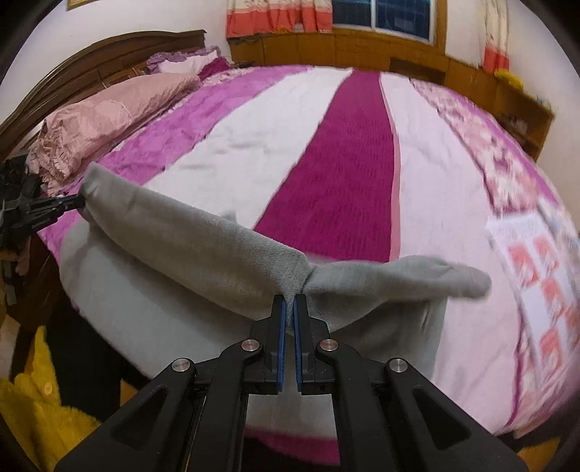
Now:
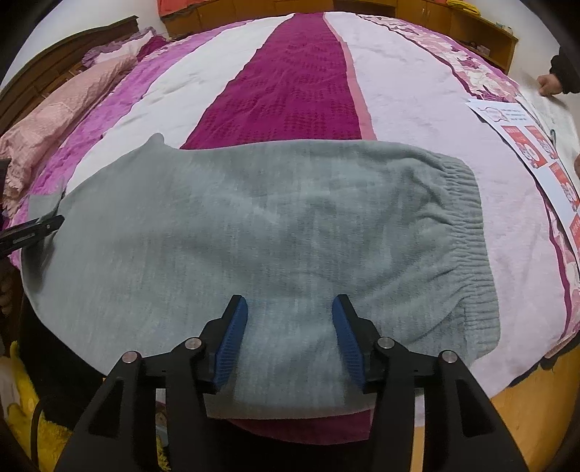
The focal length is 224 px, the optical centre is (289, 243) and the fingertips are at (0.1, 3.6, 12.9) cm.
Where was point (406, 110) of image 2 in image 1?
[431, 239]
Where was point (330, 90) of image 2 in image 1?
[375, 208]
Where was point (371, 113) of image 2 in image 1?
[402, 242]
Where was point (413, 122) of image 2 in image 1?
[432, 254]
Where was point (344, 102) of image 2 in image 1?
[384, 225]
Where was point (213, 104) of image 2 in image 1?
[278, 193]
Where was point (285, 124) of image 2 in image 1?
[337, 242]
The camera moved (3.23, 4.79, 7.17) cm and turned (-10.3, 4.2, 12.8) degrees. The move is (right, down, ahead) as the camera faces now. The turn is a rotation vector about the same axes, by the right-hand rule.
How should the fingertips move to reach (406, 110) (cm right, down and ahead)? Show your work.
Same point in image 1: (431, 239)
Lens distortion: too large to triangulate
Depth ~ 17.3 cm
Right of the camera ~ 11.6 cm
Down from the camera ~ -13.3 cm
Offset = (right, down, depth) - fingertips = (11.6, -13.3, 17.3) - (0.1, 3.6, 12.9) = (11.5, -16.9, 4.4) cm
Between the fingers? no
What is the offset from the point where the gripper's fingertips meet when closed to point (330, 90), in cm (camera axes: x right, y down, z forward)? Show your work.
Same point in image 1: (375, 208)
Lens distortion: too large to triangulate
Depth ~ 20.4 cm
Right of the camera ~ 4.5 cm
Down from the camera ~ -16.9 cm
Offset = (right, down, depth) - fingertips = (4.5, -16.9, 20.4) - (0.1, 3.6, 12.9) = (4.4, -20.5, 7.5) cm
Between the fingers? no
